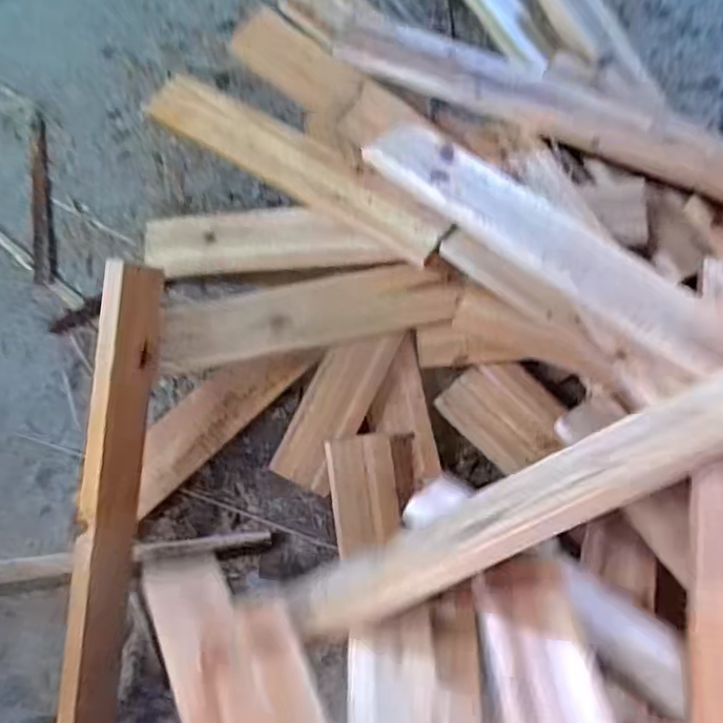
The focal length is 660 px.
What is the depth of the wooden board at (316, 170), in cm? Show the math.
Edge pixels: (160, 88), (439, 244)
Physical size: about 32.9 cm
Size in pixels = sqrt((439 - 160)^2 + (244 - 88)^2) = 320 px
Depth = focal length * physical size / size in pixels = 660 * 32.9 / 320 = 67.9 cm
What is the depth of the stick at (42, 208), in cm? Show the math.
Edge pixels: (41, 113), (45, 285)
Physical size: about 18.8 cm
Size in pixels = sqrt((45 - 41)^2 + (285 - 113)^2) = 172 px
Depth = focal length * physical size / size in pixels = 660 * 18.8 / 172 = 72.1 cm
